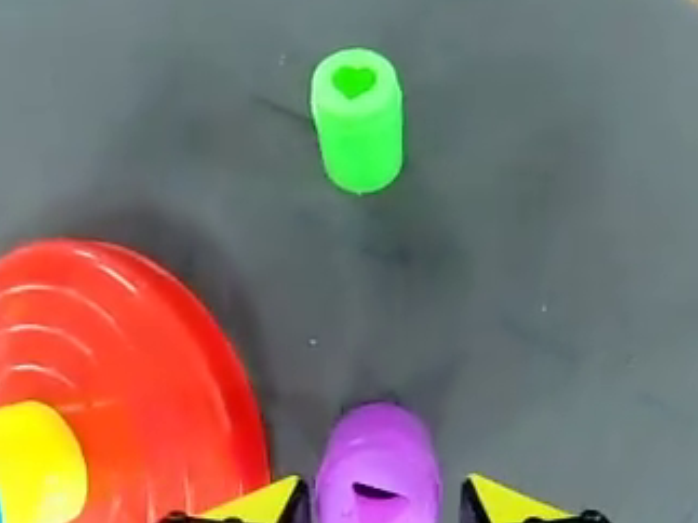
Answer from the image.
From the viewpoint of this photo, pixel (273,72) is 7 in away.
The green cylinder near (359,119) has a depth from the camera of 5 in.
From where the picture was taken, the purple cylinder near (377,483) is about 4 in away.
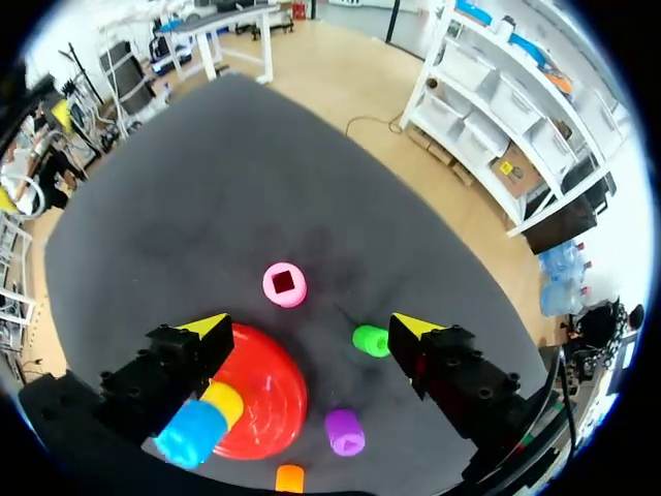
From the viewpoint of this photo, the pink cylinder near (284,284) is 7 in away.
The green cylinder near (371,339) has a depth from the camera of 7 in.
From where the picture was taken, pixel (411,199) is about 11 in away.
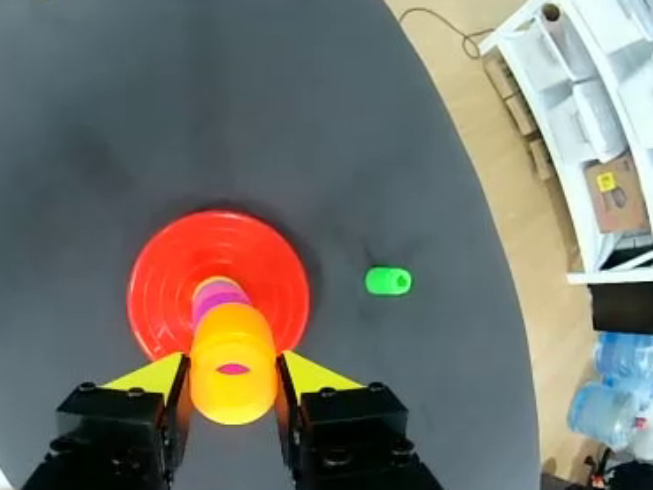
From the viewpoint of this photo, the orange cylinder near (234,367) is 4 in away.
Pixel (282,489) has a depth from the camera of 14 in.
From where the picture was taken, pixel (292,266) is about 14 in away.
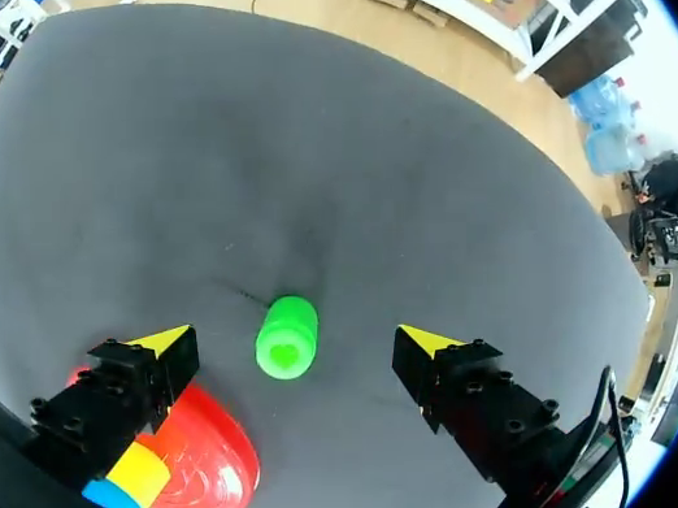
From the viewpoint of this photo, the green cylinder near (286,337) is 4 in away.
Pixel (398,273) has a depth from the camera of 6 in.
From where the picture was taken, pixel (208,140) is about 6 in away.
